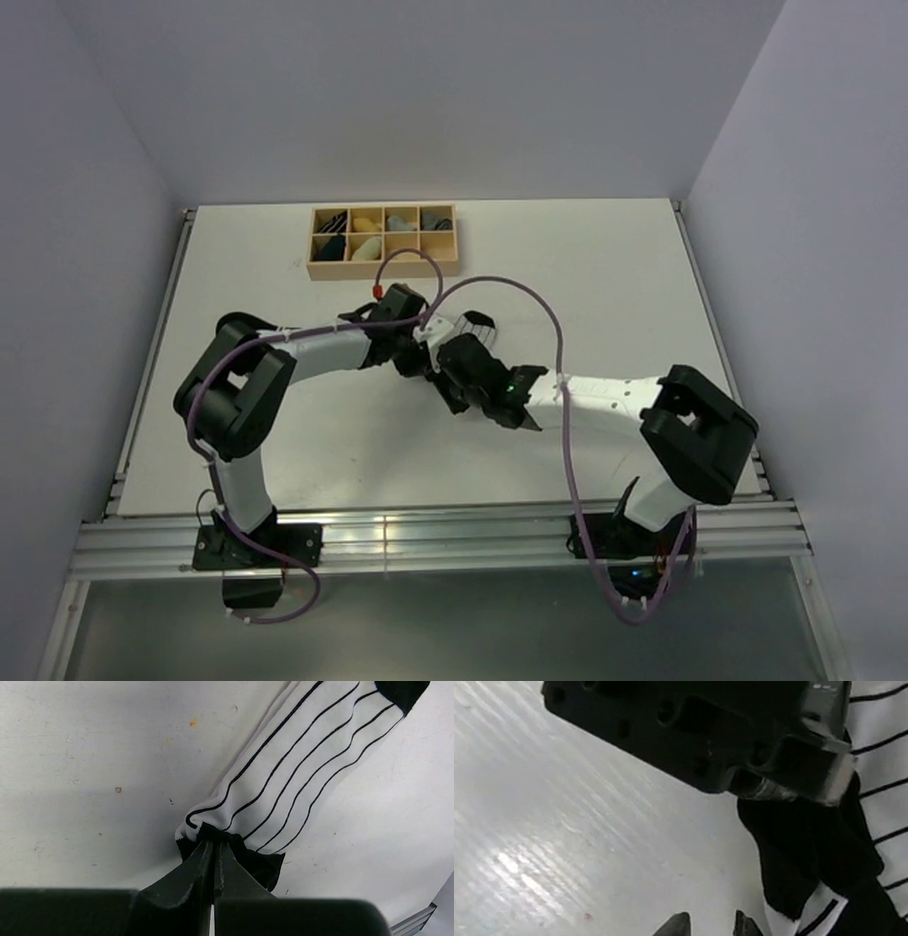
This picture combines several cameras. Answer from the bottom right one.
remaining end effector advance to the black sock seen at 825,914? Around 2.7 cm to go.
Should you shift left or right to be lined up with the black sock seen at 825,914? Right, as far as I can tell.
